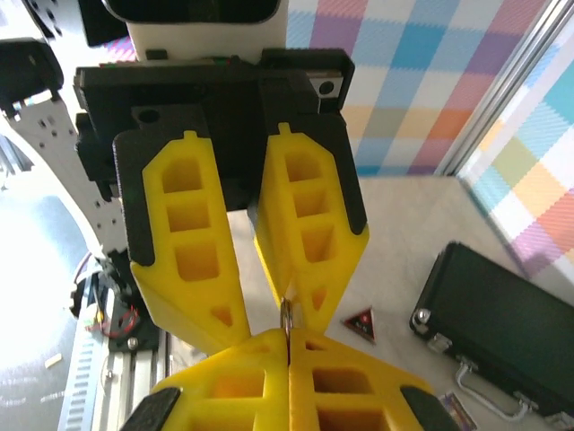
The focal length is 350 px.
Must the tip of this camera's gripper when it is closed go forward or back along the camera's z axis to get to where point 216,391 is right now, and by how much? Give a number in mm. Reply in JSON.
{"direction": "back", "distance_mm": 23}

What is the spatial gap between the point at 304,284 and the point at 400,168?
3.012 ft

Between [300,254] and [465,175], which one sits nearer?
[300,254]

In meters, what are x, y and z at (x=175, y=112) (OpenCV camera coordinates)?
(-0.033, -0.032, 0.109)

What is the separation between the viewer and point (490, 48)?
713 mm

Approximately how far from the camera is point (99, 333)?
20.85 inches

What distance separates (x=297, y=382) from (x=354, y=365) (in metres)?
0.01

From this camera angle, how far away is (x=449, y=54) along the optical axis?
2.318 feet

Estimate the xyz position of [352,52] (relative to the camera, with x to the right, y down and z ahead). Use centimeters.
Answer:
(13.3, -31.0, 66.3)

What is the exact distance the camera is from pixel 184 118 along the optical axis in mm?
108

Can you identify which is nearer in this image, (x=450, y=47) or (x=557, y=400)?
(x=557, y=400)

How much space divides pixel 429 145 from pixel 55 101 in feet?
2.67

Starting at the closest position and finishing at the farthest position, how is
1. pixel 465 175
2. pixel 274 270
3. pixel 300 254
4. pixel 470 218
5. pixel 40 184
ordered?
pixel 300 254 < pixel 274 270 < pixel 40 184 < pixel 470 218 < pixel 465 175

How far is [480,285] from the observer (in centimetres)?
61.6

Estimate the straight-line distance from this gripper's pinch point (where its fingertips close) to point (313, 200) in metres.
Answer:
0.04

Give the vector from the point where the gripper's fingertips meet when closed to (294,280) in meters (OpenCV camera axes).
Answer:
(0.002, -0.017, 0.008)

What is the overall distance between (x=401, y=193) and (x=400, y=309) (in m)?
0.32

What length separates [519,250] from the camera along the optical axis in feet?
2.55

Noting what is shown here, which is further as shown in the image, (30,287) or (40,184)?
(40,184)

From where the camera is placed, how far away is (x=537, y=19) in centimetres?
68.1

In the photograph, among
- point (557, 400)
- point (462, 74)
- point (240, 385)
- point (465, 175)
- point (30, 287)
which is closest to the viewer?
point (240, 385)

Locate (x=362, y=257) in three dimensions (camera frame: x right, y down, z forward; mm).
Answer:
(159, 81, 702)

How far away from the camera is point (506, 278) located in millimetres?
636

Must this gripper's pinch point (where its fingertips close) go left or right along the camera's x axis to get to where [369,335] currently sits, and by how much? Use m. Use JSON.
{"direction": "right", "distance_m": 0.143}

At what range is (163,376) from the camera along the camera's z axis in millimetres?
505

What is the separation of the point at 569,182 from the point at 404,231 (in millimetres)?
317

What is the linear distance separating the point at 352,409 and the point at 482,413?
24.74 inches
